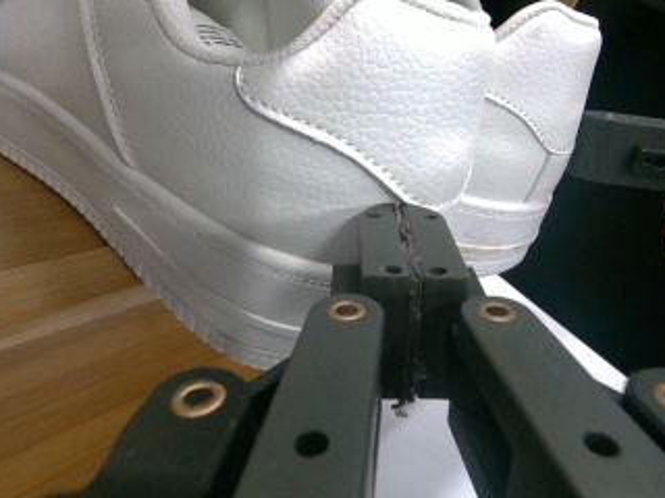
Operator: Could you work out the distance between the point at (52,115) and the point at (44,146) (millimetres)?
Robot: about 15 millimetres
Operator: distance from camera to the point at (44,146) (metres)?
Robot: about 0.159 metres
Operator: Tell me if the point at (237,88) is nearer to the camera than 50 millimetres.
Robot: no
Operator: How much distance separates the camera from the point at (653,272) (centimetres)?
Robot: about 103.0 centimetres
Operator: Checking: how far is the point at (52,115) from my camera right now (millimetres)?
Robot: about 149 millimetres
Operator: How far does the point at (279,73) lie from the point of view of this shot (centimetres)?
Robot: about 11.3 centimetres
